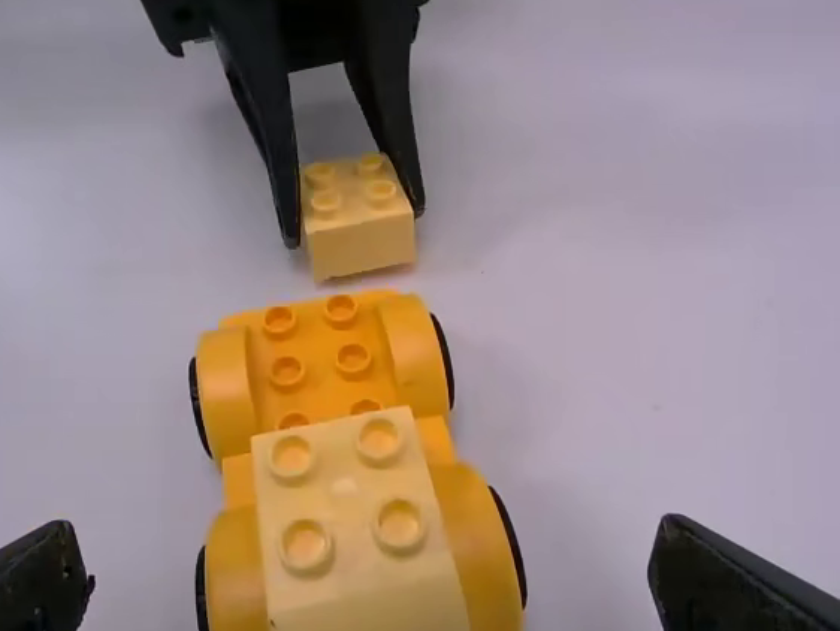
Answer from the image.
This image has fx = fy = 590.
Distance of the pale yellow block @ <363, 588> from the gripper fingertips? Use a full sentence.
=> The gap between the jaw tips and the pale yellow block @ <363, 588> is about 0.2 in.
